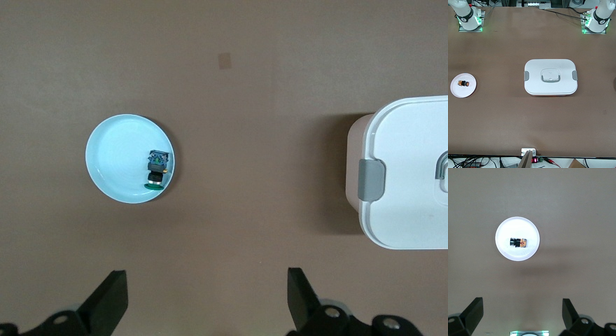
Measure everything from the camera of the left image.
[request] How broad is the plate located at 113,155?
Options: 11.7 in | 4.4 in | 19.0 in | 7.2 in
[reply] 7.2 in
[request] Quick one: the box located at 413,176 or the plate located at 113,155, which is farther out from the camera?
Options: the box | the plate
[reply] the plate
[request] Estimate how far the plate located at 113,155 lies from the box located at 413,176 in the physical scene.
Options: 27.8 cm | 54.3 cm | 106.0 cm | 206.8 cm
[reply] 54.3 cm
